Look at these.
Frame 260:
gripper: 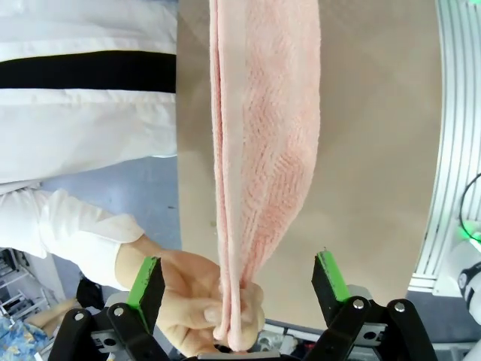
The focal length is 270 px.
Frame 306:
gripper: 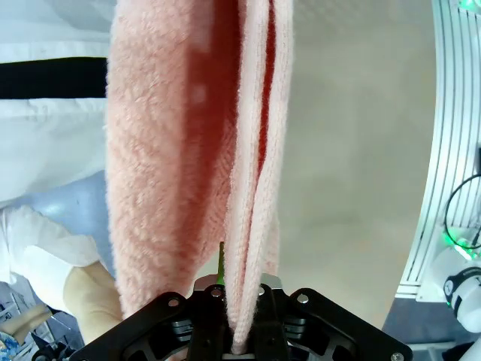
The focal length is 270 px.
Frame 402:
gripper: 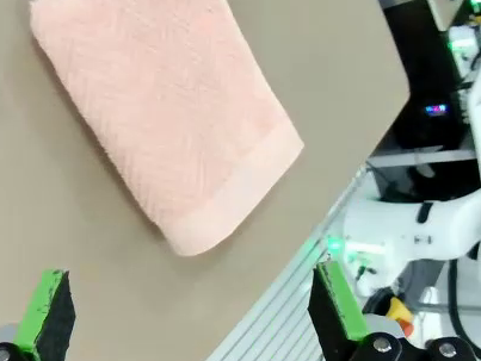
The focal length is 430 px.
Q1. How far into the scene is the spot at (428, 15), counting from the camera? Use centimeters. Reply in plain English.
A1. Seen from the camera, the spot at (428, 15) lies at a depth of 158.7 centimeters.

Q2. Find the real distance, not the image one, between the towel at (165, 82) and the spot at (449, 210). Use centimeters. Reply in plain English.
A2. Going straight from the towel at (165, 82) to the spot at (449, 210) covers 63.4 centimeters.

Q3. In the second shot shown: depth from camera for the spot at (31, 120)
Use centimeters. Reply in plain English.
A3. The camera's distance to the spot at (31, 120) comes out to 32.3 centimeters.

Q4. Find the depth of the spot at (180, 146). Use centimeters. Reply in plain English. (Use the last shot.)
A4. The photo places the spot at (180, 146) at a depth of 35.3 centimeters.

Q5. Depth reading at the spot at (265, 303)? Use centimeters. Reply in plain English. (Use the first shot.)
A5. Looking through the camera, the spot at (265, 303) is about 67.6 centimeters away.

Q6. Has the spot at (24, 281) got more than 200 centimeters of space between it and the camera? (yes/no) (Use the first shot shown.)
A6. yes

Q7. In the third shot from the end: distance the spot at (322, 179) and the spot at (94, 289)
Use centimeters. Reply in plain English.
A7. As the crow flies, the spot at (322, 179) to the spot at (94, 289) is 272.0 centimeters.

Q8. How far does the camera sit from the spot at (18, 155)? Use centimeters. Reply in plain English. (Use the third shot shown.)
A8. Looking through the camera, the spot at (18, 155) is about 31.2 centimeters away.

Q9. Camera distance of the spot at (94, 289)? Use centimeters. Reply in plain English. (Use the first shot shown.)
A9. The z-distance from the camera to the spot at (94, 289) is 239.7 centimeters.

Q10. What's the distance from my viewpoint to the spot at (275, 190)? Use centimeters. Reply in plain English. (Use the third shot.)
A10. Measured from the camera, the spot at (275, 190) is 53.3 centimeters away.

